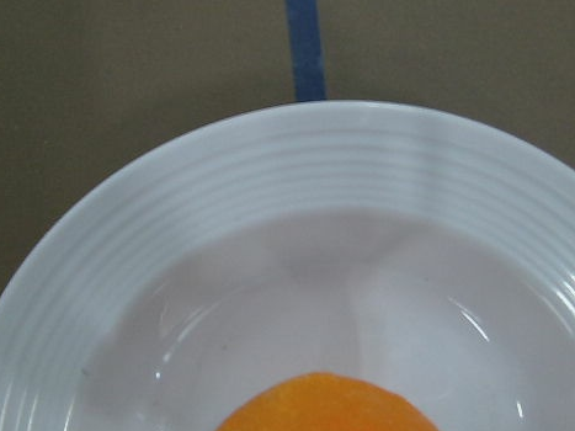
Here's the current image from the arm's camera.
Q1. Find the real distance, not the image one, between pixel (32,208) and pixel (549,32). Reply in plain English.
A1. The real-world distance between pixel (32,208) and pixel (549,32) is approximately 17.8 cm.

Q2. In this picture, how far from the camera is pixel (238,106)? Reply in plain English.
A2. From where the picture was taken, pixel (238,106) is about 18.7 cm away.

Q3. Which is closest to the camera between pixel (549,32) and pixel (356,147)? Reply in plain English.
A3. In the depth comparison of pixel (549,32) and pixel (356,147), the closer one is pixel (356,147).

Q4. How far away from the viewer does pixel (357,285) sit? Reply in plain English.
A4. From the look of it, pixel (357,285) is 17.7 cm from the camera.

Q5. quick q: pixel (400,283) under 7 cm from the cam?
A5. No.

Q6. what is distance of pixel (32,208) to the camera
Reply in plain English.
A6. Pixel (32,208) lies at roughly 18.8 cm from the camera.

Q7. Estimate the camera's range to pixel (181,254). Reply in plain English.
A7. Along the camera's viewing axis, pixel (181,254) is 16.1 cm out.

